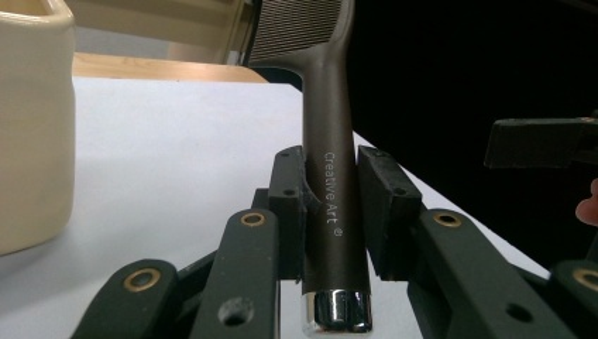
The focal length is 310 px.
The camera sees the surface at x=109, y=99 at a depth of 11 inches.
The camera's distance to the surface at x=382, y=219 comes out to 3 inches.
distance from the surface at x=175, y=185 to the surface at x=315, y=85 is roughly 6 inches
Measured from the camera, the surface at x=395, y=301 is 8 inches away.
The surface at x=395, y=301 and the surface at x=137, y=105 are 11 inches apart.
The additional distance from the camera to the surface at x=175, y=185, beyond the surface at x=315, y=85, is 4 inches.
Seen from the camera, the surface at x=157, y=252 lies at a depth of 7 inches.
